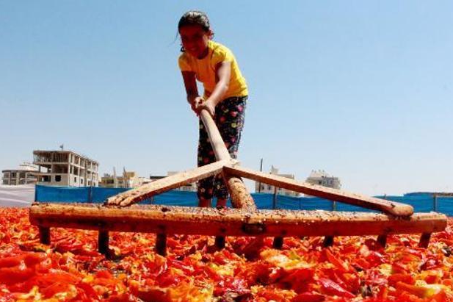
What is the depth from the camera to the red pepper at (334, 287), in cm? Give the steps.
Edge pixels: (319, 278), (351, 297)
Physical span parallel to the image plane ≈ 15.0 cm
Span in pixels = √((351 − 319)² + (297 − 278)²) = 37 px
Focal length ≈ 420 px
Depth = focal length × physical span / span in pixels = 420 × 15.0 / 37 = 170.3 cm
